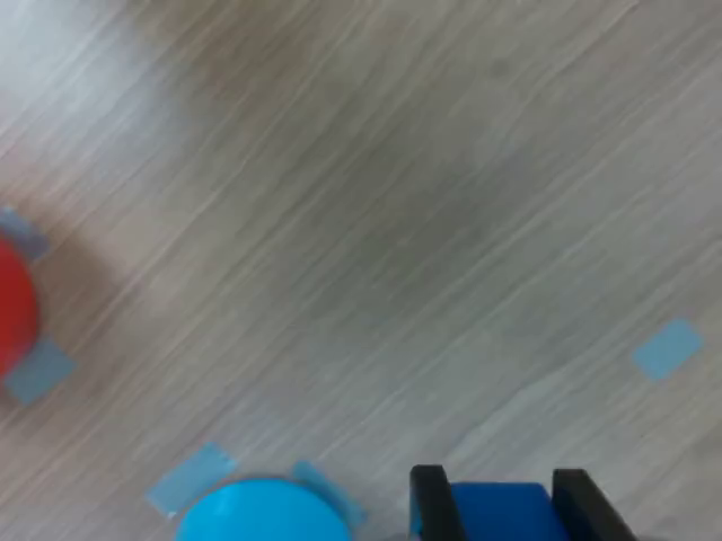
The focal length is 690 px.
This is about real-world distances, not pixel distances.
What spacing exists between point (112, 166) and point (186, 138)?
3.2cm

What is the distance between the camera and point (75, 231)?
28.1 cm

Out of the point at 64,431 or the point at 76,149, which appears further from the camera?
the point at 64,431

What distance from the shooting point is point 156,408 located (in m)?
0.308

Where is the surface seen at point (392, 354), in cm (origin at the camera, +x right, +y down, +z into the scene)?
(1.4, 3.6, 30.1)

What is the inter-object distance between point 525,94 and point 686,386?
0.150m

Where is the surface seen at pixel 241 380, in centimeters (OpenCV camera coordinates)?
(-5.2, 4.7, 30.4)

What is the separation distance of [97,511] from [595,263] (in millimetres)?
251

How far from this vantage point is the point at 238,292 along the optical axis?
29.0 cm

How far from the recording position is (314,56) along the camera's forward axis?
0.855 feet

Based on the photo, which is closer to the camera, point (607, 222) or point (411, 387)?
point (607, 222)

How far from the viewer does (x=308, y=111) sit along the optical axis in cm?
26.7

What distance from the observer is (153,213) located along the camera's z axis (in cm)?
27.9

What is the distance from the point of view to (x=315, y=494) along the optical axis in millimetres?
317

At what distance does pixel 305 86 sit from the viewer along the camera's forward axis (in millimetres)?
264

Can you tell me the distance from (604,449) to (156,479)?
205 mm

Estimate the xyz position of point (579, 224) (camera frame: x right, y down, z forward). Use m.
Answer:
(0.090, -0.020, 0.283)

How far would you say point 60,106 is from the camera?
0.870 feet

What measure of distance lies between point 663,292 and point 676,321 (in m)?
0.015

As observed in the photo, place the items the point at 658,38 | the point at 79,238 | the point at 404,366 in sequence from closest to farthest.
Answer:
1. the point at 658,38
2. the point at 79,238
3. the point at 404,366

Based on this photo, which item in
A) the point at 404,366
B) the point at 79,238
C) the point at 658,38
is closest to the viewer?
the point at 658,38

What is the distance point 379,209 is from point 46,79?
0.444ft
